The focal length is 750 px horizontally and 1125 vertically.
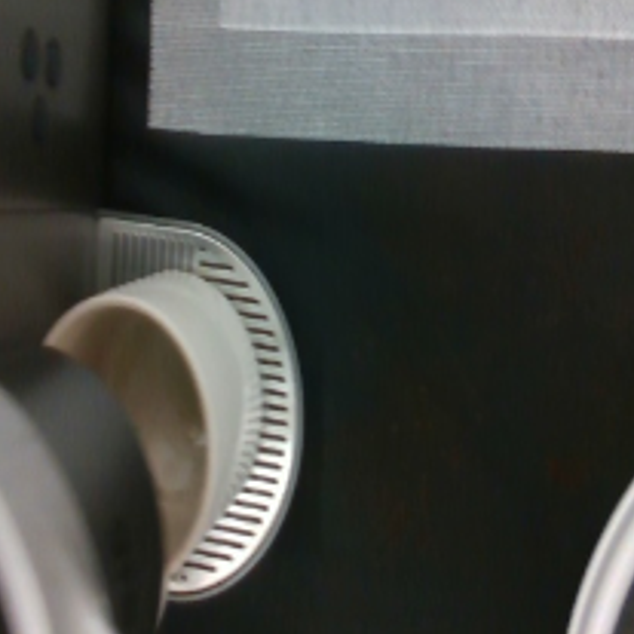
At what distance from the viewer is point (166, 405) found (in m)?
0.44

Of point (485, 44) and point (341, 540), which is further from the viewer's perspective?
point (341, 540)

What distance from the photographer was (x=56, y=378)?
9.11 inches

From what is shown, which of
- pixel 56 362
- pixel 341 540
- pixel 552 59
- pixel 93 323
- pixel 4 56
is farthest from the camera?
pixel 341 540

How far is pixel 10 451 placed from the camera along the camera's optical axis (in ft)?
0.59

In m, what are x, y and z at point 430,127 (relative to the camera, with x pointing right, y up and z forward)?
(0.066, 0.073, 0.434)

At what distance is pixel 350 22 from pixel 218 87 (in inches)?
3.24

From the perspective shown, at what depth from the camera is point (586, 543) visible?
434mm

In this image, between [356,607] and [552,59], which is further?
[356,607]

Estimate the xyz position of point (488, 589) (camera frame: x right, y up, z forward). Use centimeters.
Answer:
(10.1, -10.7, 44.4)

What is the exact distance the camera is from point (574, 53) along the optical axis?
420 millimetres

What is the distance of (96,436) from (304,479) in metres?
0.24

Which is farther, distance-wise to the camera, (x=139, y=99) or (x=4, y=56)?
(x=139, y=99)

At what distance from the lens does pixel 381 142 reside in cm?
43.9

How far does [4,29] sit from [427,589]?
0.30 meters

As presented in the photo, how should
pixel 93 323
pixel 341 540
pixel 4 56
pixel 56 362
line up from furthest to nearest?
pixel 341 540 → pixel 93 323 → pixel 4 56 → pixel 56 362

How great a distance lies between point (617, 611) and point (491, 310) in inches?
5.03

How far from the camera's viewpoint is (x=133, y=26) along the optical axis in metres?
0.45

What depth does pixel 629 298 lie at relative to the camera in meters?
0.42

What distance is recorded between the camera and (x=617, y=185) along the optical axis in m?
0.42

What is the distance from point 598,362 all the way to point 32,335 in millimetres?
305

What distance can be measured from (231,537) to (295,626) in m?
0.06

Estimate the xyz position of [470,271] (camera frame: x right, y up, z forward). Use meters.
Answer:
(0.089, 0.018, 0.435)
